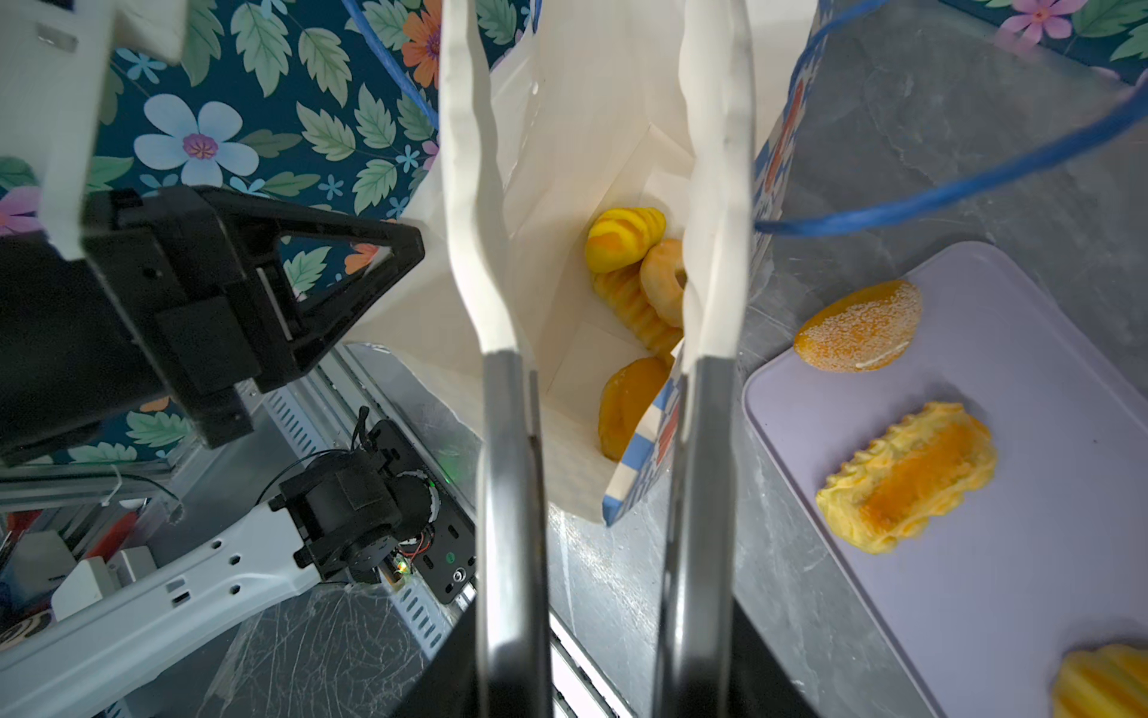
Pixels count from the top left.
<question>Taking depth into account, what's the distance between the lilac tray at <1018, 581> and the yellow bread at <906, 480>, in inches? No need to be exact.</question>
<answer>about 5 inches</answer>
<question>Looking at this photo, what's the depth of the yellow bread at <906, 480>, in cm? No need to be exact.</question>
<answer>about 32 centimetres</answer>
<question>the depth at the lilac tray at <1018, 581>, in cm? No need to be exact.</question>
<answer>about 33 centimetres</answer>
